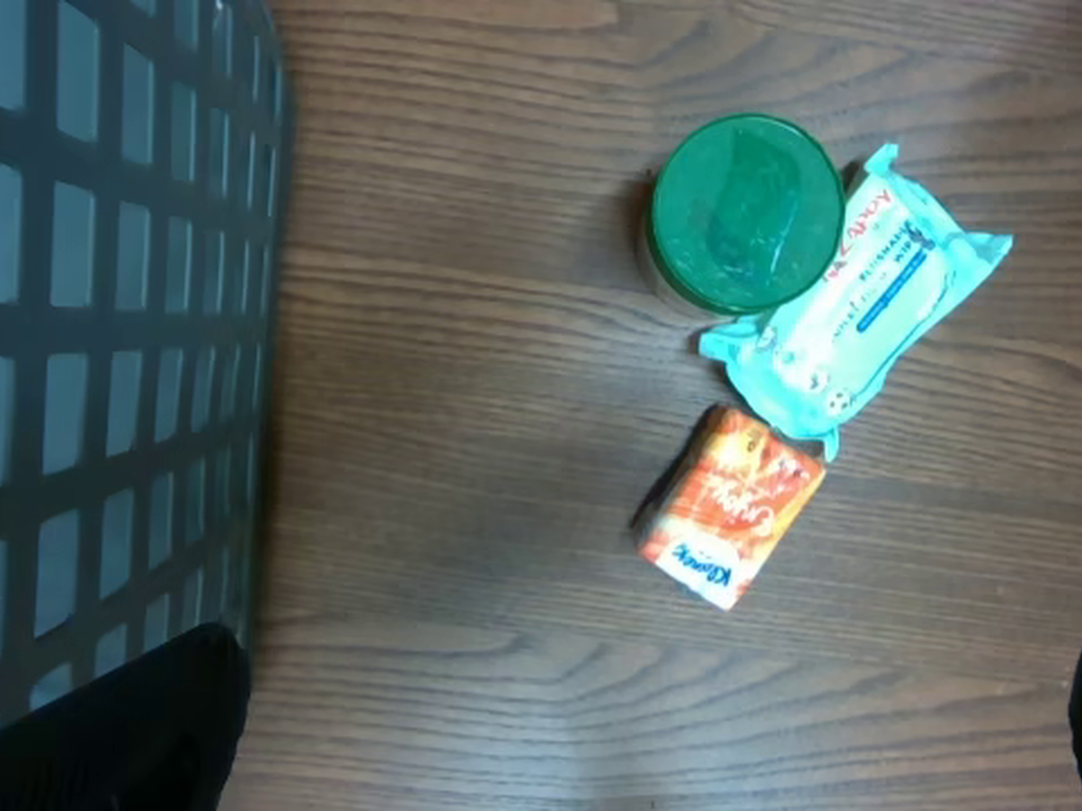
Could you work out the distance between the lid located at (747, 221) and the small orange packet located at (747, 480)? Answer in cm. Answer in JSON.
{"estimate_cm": 11.5}
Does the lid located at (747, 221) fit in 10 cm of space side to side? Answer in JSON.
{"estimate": true}
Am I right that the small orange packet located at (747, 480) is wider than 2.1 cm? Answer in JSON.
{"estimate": true}
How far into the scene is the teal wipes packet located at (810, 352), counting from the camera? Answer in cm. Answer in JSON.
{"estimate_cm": 30.6}
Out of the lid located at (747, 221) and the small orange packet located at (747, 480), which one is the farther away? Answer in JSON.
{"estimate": "small orange packet"}
